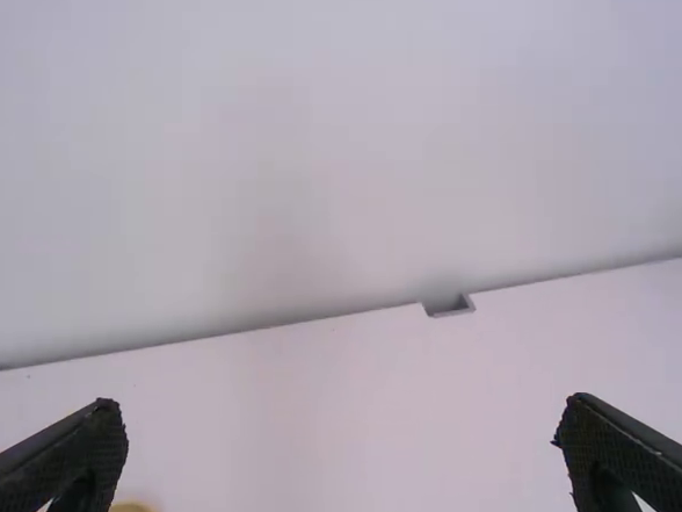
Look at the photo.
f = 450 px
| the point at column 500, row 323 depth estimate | 58 centimetres. |
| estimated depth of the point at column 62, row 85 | 39 centimetres. |
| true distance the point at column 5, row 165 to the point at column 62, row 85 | 10 centimetres. |
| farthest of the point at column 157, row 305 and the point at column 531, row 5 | The point at column 157, row 305. |
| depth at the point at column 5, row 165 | 42 centimetres. |
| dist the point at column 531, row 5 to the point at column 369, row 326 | 39 centimetres. |
